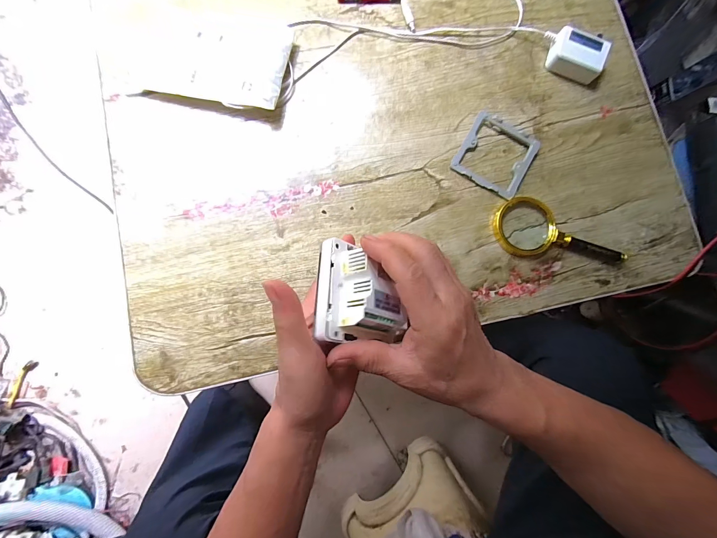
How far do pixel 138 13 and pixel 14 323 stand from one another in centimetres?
80.3

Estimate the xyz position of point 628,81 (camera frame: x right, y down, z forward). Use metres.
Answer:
(0.353, -0.245, 0.416)

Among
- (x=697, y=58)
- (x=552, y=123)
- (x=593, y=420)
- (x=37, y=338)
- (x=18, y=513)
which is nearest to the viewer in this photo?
(x=593, y=420)

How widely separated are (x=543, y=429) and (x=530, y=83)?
402 millimetres

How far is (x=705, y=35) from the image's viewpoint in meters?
0.584

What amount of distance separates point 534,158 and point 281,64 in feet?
1.045

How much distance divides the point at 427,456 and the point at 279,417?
2.072 ft

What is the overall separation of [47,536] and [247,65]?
3.307 feet

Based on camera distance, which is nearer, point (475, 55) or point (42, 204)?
point (475, 55)

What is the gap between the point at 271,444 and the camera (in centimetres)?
24.3

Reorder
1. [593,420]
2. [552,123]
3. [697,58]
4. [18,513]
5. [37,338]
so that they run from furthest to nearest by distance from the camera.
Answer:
[37,338] > [18,513] > [697,58] > [552,123] > [593,420]

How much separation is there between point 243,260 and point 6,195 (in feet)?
2.902

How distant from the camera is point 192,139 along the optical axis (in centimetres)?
37.1

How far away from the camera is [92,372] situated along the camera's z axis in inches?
30.36

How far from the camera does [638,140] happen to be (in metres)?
0.404

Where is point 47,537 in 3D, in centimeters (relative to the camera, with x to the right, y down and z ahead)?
(-65.8, 56.7, 67.5)

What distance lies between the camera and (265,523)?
234 mm

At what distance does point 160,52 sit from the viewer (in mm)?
373

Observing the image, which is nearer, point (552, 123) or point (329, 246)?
point (329, 246)

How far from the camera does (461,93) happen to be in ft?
1.300

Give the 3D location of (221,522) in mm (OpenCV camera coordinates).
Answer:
(-104, 193, 242)

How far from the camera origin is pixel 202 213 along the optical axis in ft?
1.175

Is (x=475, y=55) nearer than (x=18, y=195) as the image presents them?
Yes
